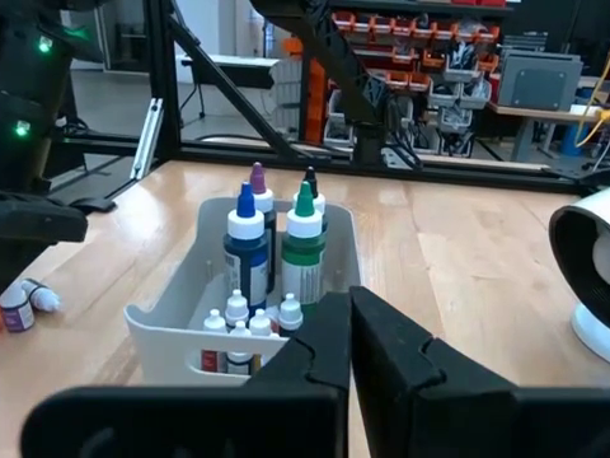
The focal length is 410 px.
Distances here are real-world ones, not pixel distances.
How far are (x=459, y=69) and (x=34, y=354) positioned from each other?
215.9cm

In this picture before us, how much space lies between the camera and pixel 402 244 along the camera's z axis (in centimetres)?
49.3

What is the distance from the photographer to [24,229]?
24.8cm

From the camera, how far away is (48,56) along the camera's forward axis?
272mm

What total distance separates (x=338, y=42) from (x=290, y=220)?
1.156ft

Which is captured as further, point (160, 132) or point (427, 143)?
point (427, 143)

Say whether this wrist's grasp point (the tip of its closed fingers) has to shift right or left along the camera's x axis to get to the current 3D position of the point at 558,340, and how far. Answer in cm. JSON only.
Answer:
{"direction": "right", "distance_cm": 20.7}

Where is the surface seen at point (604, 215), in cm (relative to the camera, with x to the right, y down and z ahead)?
(20.2, -0.9, 27.4)

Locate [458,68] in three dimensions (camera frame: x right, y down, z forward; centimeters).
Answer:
(75.7, -79.5, 202.7)

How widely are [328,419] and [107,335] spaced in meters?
0.338

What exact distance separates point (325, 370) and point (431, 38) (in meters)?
2.251

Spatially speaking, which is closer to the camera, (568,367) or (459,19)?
(568,367)

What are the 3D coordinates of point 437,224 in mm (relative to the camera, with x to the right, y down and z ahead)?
(178, -6, 552)

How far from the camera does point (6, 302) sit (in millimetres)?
312

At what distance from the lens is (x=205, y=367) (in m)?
0.235

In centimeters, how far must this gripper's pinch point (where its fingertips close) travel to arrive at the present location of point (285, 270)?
22.1

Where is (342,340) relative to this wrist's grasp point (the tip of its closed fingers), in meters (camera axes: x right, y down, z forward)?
(-0.005, 0.001, -0.035)

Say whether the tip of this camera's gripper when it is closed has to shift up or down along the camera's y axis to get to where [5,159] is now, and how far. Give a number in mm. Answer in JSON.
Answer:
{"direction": "up", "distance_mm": 64}

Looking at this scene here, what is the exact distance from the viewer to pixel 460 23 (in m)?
1.958

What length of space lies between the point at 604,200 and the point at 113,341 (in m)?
0.378

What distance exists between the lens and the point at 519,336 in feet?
1.151

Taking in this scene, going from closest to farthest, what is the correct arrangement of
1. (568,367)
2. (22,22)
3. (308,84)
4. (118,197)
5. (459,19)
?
(22,22)
(568,367)
(118,197)
(459,19)
(308,84)

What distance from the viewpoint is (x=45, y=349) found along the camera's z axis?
1.014ft

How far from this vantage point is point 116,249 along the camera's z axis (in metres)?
0.450

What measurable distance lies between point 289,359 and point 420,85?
7.415ft

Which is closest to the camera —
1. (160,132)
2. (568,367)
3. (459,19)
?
(568,367)
